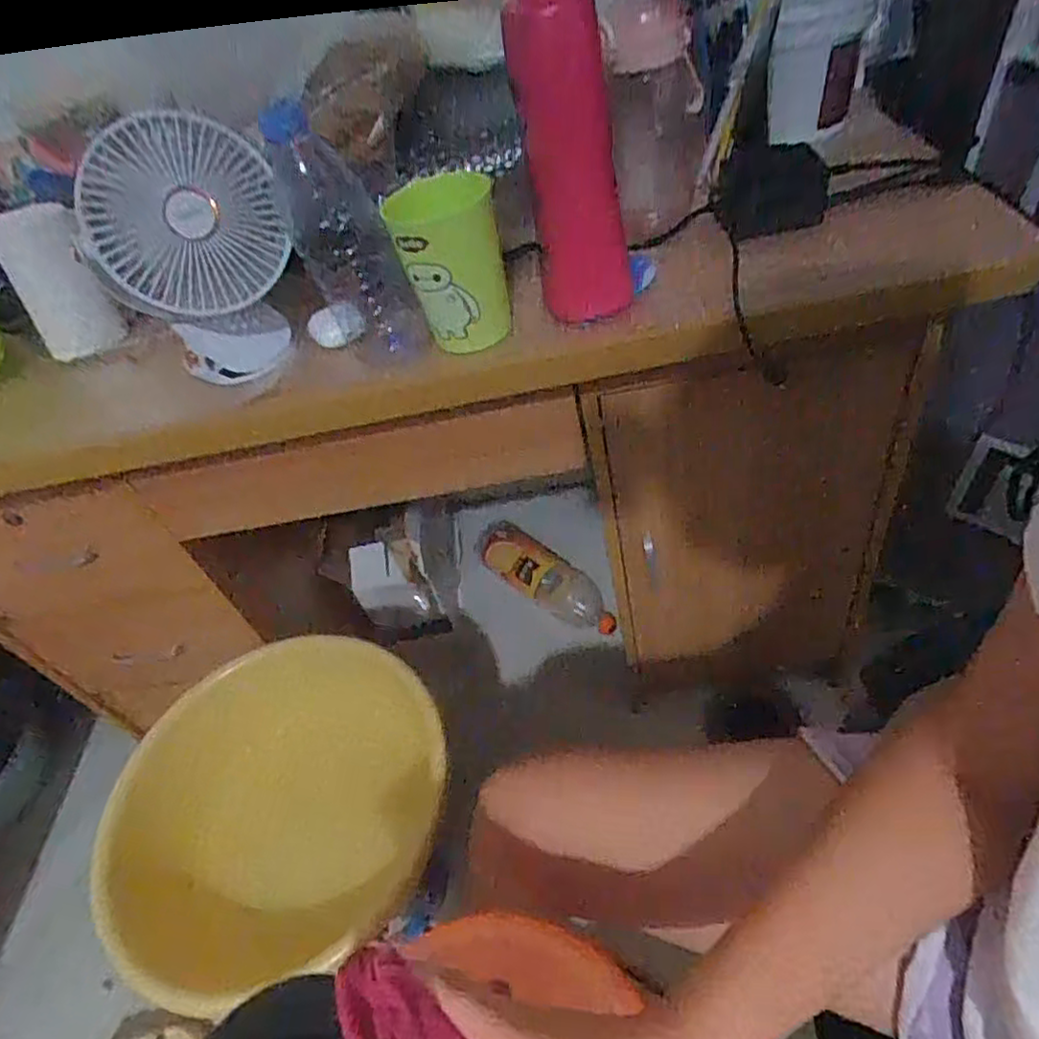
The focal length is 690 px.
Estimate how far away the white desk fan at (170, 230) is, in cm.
56.0
